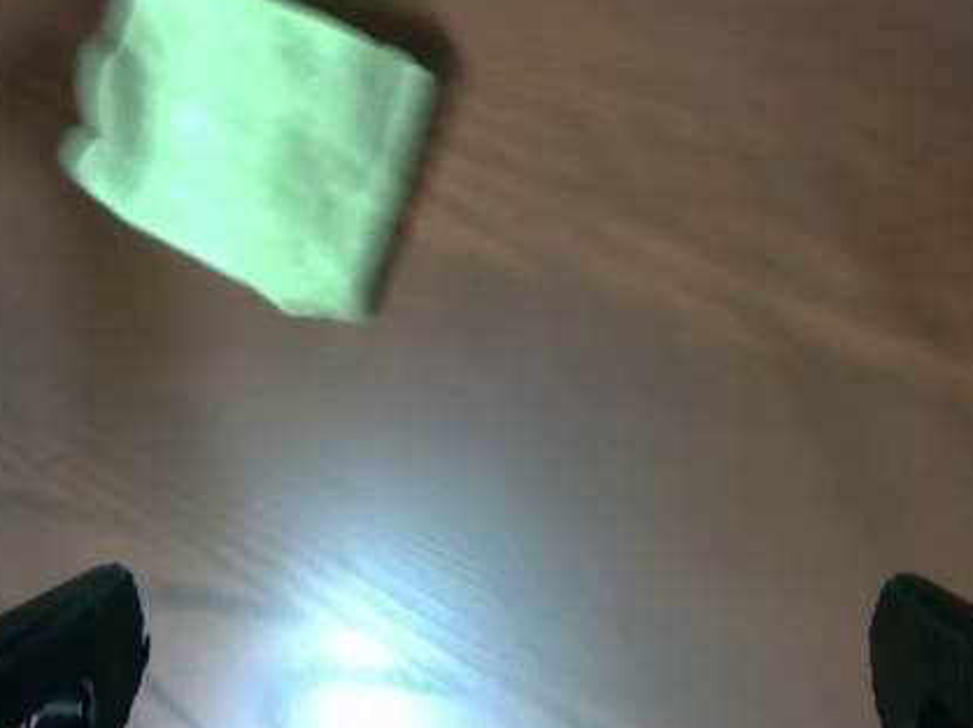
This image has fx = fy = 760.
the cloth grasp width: 0.12 meters
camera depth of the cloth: 0.33 meters
